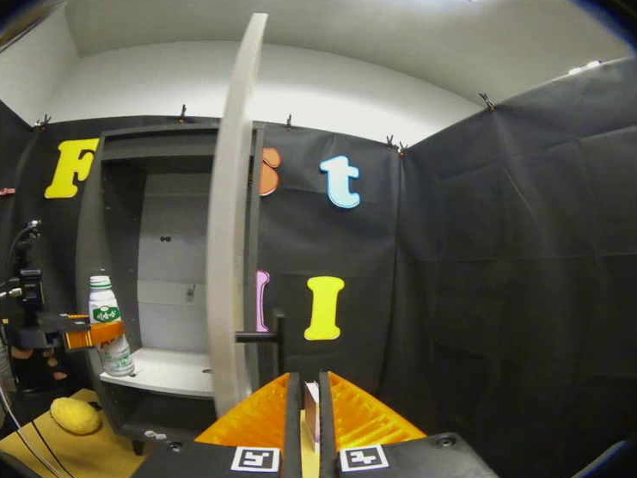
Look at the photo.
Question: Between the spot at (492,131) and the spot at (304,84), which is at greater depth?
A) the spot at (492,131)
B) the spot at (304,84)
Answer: B

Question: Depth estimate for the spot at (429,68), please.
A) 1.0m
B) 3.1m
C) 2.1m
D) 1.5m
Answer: C

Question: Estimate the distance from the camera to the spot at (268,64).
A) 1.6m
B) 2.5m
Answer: A

